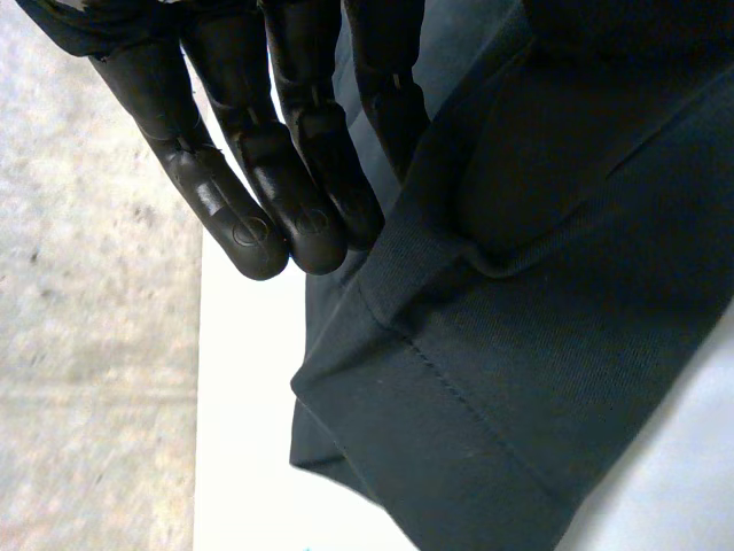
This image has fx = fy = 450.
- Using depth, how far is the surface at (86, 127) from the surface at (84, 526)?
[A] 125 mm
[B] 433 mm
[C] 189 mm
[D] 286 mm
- B
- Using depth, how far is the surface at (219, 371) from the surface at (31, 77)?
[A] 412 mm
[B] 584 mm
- A
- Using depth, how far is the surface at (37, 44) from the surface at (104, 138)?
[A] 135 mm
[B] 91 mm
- A
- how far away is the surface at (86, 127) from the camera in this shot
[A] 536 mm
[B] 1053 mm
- A
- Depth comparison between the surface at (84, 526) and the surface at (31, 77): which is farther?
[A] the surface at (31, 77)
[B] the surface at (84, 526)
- A
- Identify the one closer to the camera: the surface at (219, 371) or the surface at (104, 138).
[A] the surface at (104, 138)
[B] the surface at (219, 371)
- B
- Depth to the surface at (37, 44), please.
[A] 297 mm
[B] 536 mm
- B
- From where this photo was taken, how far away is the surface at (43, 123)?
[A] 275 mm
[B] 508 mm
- B
